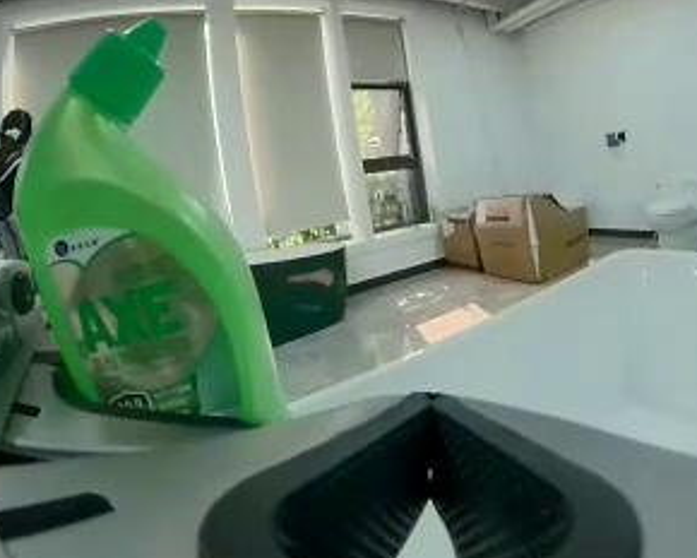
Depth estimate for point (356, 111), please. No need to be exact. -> 3.1 m.
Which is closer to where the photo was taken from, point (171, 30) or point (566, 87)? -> Point (171, 30).
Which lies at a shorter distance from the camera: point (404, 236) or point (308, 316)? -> Point (308, 316).
